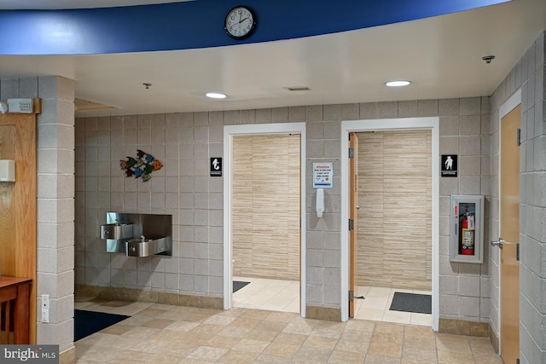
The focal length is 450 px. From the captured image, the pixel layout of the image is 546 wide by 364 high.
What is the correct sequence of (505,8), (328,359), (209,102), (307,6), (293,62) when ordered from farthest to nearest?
1. (209,102)
2. (328,359)
3. (293,62)
4. (307,6)
5. (505,8)

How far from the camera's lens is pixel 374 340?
4.11 meters

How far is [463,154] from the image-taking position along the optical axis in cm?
421

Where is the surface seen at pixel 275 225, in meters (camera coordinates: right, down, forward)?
(0.04, 0.64, 6.54)

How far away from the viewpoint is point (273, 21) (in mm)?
2484

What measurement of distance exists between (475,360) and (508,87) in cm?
220

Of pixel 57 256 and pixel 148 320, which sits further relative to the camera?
pixel 148 320

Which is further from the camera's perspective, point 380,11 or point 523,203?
point 523,203

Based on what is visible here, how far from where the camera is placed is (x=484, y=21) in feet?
7.01

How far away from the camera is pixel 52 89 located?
333 centimetres

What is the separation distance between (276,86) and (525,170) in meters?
1.93

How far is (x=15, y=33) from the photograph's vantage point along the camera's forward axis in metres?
2.80

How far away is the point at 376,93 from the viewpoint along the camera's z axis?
157 inches

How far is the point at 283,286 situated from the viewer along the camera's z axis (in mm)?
6137

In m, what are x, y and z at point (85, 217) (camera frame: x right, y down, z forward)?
(-2.35, 0.45, 5.59)

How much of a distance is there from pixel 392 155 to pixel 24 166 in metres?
4.35

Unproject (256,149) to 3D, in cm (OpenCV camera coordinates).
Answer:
(-25, -48, 661)

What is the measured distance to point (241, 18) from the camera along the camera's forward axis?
2.55 m

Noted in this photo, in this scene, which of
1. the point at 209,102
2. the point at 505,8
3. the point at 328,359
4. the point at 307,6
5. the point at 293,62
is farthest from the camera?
the point at 209,102

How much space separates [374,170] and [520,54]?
3433mm

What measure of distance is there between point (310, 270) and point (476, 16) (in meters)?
3.17

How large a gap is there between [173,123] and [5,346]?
2.82m

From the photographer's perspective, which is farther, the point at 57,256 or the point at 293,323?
the point at 293,323
